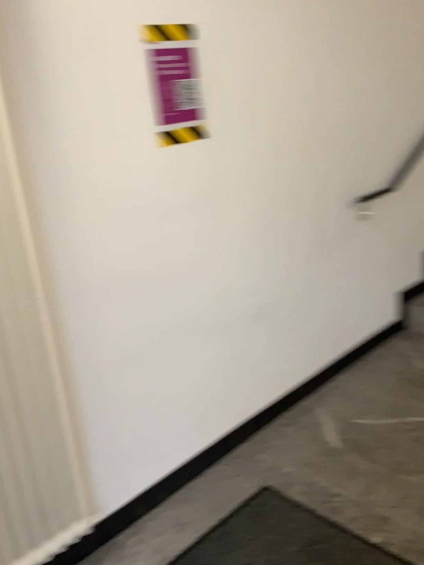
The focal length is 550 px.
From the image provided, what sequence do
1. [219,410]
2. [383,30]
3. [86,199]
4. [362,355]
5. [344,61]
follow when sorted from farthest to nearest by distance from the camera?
[362,355] → [383,30] → [344,61] → [219,410] → [86,199]

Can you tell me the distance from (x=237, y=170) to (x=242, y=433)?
1.10 m

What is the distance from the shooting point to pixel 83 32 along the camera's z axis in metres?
1.55

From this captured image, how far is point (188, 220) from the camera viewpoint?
6.37 ft

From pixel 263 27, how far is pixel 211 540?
182 cm

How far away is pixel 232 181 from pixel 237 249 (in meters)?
0.26

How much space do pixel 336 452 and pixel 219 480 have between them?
0.49 metres

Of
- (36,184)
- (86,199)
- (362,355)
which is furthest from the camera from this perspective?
(362,355)

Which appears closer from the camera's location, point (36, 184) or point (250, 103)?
point (36, 184)

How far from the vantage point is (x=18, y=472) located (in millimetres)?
1572

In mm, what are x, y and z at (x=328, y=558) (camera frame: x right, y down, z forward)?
(362, 858, 1726)

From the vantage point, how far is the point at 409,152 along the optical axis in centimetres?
291

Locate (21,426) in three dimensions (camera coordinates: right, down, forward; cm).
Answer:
(-53, 40, 155)

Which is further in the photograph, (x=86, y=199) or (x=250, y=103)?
(x=250, y=103)

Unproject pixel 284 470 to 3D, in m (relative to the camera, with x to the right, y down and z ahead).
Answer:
(0.28, 0.73, 2.16)

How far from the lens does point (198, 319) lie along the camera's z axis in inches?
81.1

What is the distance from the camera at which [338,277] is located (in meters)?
2.65

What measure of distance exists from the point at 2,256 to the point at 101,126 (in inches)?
19.7

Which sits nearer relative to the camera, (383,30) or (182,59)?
(182,59)

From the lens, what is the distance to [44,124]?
4.97 ft

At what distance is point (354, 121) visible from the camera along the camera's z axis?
2518mm

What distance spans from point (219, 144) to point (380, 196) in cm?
116

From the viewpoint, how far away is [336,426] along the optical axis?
2.40 meters
